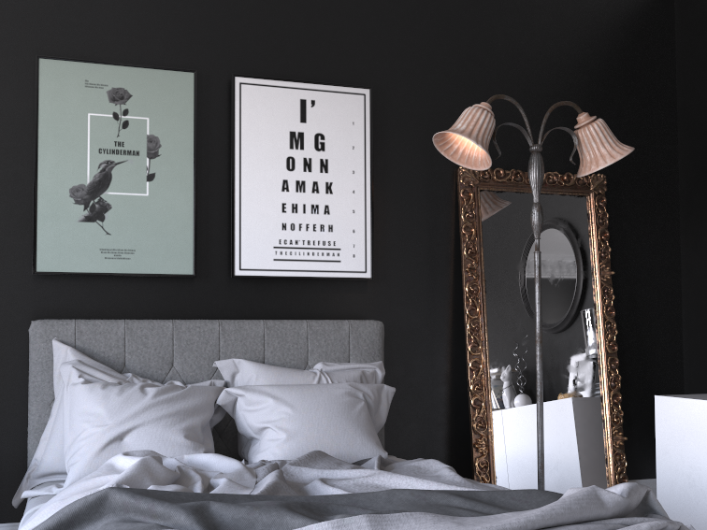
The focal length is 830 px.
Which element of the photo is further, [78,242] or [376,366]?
[376,366]

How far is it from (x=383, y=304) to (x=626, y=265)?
1.63m

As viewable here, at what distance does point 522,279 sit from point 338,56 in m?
1.65

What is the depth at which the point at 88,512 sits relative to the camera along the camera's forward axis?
83.1 inches

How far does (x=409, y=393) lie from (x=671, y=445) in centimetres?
141

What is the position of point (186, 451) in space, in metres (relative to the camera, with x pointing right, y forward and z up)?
(-0.69, 3.41, -0.77)

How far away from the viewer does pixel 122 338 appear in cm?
398

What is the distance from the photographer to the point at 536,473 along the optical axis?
464 centimetres

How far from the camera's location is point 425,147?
188 inches

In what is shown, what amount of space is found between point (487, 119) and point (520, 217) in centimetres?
99

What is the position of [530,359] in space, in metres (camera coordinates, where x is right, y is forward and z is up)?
(1.01, 4.75, -0.54)

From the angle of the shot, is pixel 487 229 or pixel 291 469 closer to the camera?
pixel 291 469

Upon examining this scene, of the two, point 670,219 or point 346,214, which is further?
point 670,219

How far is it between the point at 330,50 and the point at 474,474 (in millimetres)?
2465

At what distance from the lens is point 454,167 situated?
15.8 ft

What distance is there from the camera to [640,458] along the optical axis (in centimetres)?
509

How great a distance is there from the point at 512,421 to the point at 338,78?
215cm

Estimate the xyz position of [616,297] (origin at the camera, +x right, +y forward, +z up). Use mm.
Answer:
(1616, 5122, -202)

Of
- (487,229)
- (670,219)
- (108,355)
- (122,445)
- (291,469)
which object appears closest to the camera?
(291,469)

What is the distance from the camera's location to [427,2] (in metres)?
4.86

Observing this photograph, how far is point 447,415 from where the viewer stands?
15.4ft

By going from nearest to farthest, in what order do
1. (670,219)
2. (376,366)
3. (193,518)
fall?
(193,518), (376,366), (670,219)

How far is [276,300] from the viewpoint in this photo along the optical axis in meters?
4.41
